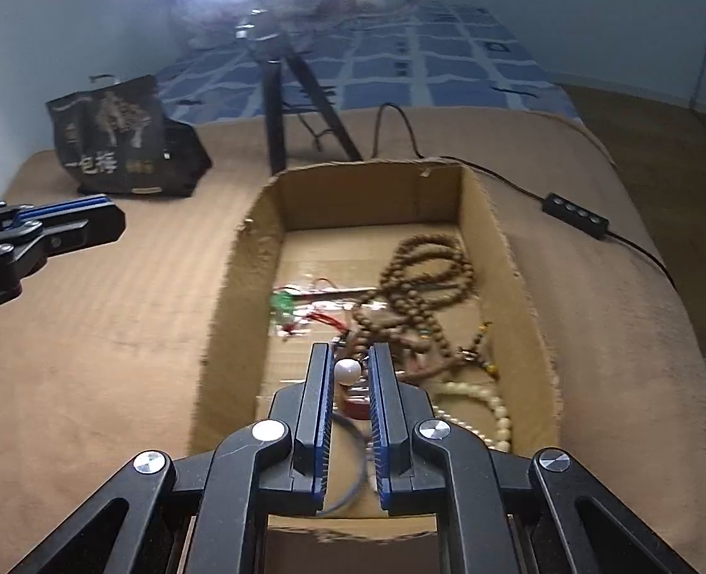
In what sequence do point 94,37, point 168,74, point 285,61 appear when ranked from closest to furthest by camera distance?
point 285,61
point 94,37
point 168,74

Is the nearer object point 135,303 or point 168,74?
point 135,303

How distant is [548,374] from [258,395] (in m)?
0.173

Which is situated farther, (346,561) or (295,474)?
(346,561)

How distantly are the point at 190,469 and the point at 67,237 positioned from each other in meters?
0.117

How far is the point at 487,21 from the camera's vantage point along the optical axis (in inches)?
36.54

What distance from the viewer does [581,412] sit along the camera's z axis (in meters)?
0.213

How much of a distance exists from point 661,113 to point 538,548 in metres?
1.859

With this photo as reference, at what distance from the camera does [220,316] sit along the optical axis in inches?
8.60

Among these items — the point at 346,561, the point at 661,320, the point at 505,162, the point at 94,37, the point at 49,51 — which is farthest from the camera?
the point at 94,37

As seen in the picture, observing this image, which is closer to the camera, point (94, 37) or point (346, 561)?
point (346, 561)

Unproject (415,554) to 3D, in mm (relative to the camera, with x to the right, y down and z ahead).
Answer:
(34, 147, 175)

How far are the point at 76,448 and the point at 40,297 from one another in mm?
202

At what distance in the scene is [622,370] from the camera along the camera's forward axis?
0.226 meters

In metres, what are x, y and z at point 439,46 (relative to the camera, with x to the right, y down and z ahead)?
(0.198, -0.541, 0.748)

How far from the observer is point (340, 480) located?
0.201 meters

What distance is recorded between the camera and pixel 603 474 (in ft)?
0.606

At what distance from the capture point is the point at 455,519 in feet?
0.177

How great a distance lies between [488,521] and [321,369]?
6.4cm

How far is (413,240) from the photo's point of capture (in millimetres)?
310

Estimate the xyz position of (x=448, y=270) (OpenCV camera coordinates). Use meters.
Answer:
(0.071, -0.012, 0.286)

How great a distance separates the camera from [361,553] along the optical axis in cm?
17.8

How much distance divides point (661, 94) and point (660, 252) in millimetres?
1168
